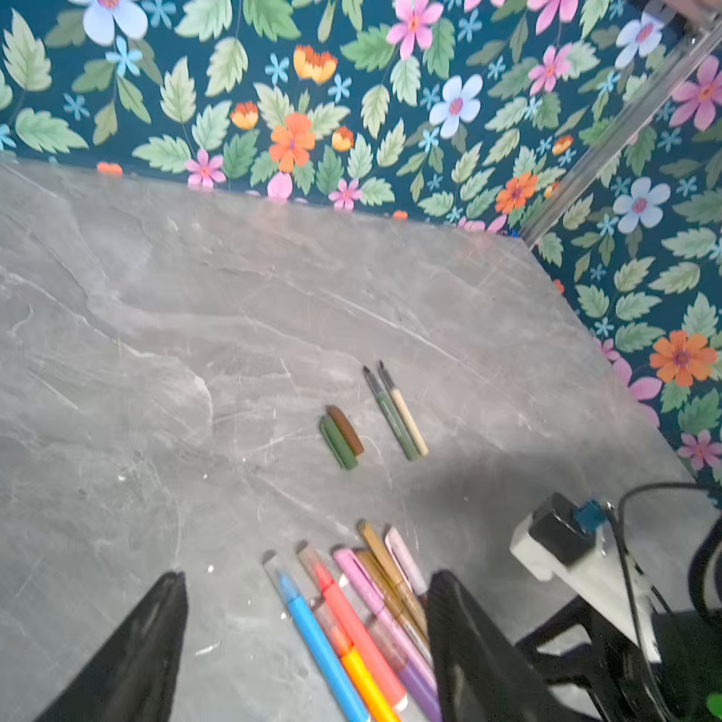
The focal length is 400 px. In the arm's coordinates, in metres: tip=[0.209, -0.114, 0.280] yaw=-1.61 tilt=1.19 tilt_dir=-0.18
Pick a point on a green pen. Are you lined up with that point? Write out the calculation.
Green pen: at (376, 387)
Where the gripper would land if lowered straight down: (183, 689)
Gap right in the picture: about 0.178 m
Gap up in the picture: about 0.282 m
Picture right, in the arm's axes = (cos(yaw), sin(yaw)) = (cos(-1.61), sin(-1.61)) = (-0.039, -0.999)
Picture up, in the arm's axes = (-sin(yaw), cos(yaw)) = (0.999, -0.039)
Move = gap right * picture right + gap up * picture up = 0.178 * (-0.039, -0.999) + 0.282 * (0.999, -0.039) = (0.275, -0.189) m
Goal = tip + move = (0.209, -0.114) + (0.275, -0.189) = (0.484, -0.303) m
Length of the move = sqrt(0.275^2 + (-0.189)^2) = 0.334 m
Lined up (within 0.02 m)? 0.334 >= 0.02, so no
